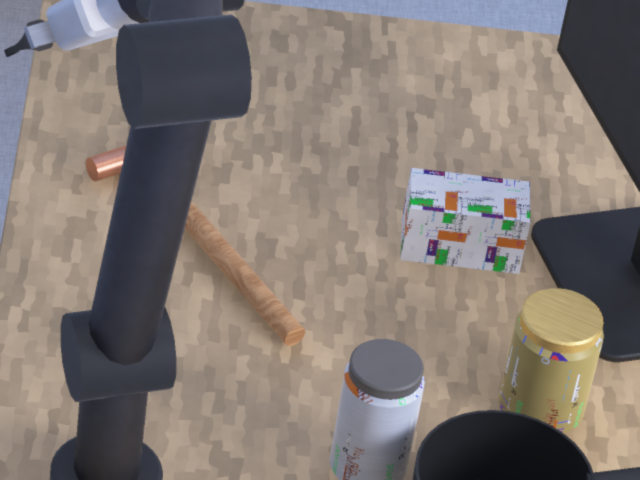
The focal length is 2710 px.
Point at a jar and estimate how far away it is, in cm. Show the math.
Location: (552, 358)
Endpoints: (536, 418), (569, 290)
Size in pixels = sqrt((569 - 536)^2 + (418 - 290)^2) = 132 px
Physical size: about 13.0 cm
Depth = focal length * physical size / size in pixels = 2710 * 13.0 / 132 = 266.9 cm
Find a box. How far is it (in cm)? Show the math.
Location: (465, 220)
Endpoints: (403, 213), (528, 228)
Size in pixels = sqrt((528 - 403)^2 + (228 - 213)^2) = 126 px
Physical size: about 13.2 cm
Depth = focal length * physical size / size in pixels = 2710 * 13.2 / 126 = 283.9 cm
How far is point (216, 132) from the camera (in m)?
2.995
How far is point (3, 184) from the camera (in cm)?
386.5
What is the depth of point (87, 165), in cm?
291.0
